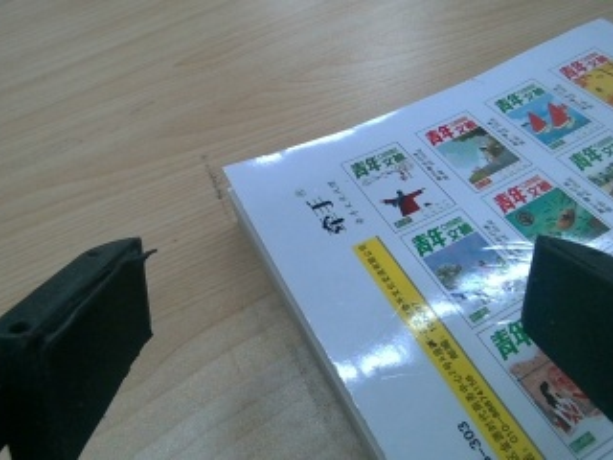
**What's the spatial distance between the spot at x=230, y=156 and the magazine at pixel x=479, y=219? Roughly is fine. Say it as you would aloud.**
one hundred eleven millimetres

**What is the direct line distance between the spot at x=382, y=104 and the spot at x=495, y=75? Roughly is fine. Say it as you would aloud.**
forty-nine millimetres

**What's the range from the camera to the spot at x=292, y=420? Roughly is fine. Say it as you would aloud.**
one hundred twenty-seven millimetres

